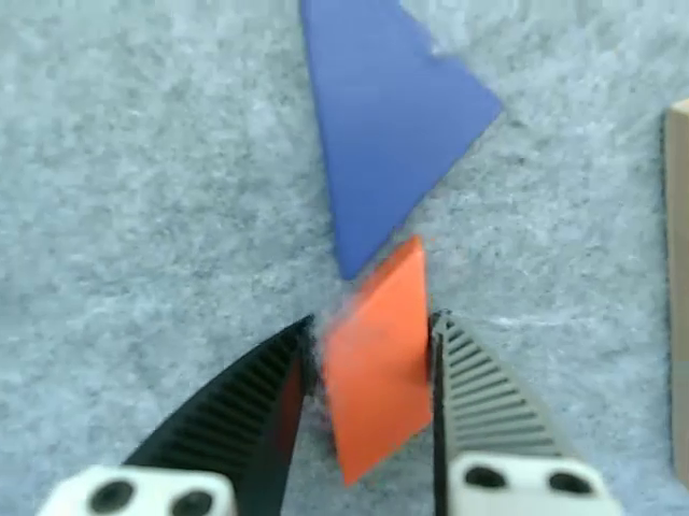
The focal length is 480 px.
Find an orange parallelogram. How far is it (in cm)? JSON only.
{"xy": [374, 366], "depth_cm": 12.4}
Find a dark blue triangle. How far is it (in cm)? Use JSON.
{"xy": [403, 110], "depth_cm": 10.7}
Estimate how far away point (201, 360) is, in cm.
13.9
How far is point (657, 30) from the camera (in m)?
0.103
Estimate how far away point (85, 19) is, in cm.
10.2
